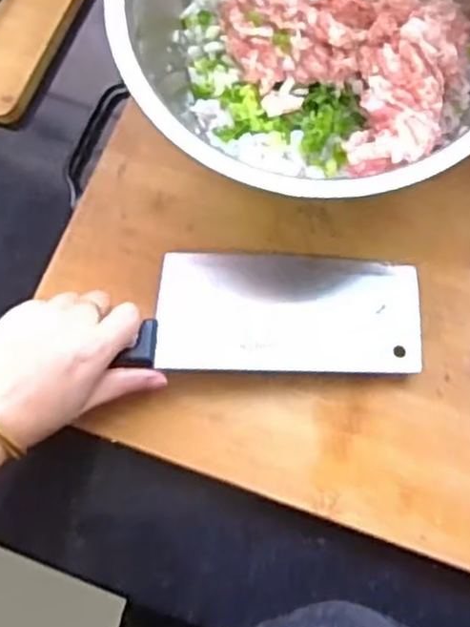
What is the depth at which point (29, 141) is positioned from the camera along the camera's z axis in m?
0.570

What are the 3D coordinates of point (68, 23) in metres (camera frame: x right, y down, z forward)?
(-0.133, -0.231, 0.560)

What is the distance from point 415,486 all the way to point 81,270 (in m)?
0.272

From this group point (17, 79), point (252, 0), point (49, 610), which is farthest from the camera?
point (49, 610)

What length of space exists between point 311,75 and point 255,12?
62mm

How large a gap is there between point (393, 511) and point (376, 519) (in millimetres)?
12

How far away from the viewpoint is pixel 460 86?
472mm

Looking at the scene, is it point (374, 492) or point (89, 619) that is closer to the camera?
point (374, 492)

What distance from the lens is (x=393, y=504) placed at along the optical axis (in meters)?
0.482

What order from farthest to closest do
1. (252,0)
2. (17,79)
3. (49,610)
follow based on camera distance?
(49,610), (17,79), (252,0)

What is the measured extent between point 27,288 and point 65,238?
1.71 inches

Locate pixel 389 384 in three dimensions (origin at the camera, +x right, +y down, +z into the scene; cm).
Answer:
(10.5, 4.6, 48.9)

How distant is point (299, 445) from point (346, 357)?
64 millimetres

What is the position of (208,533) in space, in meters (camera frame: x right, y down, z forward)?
(-0.013, 0.139, 0.517)

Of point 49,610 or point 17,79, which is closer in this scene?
point 17,79

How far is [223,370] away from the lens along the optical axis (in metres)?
0.498

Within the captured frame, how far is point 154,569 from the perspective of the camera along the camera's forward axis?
1.698 ft

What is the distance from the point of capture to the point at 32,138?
1.872 ft

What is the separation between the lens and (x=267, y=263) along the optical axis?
1.678 feet

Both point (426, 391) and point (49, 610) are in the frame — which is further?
point (49, 610)

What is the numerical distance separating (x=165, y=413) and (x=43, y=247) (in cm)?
15.2

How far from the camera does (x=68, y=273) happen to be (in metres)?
0.535

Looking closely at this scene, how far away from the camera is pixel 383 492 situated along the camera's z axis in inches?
19.06
